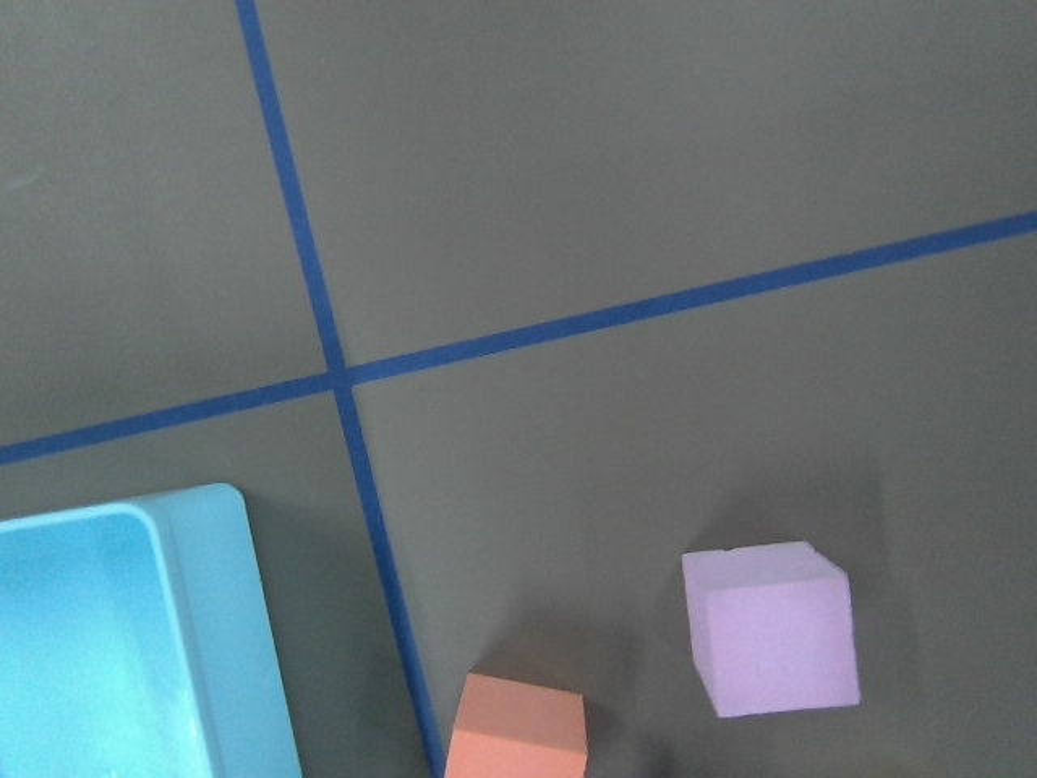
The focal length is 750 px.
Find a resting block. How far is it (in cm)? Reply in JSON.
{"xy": [768, 607], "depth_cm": 32.8}
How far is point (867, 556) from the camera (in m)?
0.386
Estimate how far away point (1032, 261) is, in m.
0.373
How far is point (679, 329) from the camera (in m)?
0.386
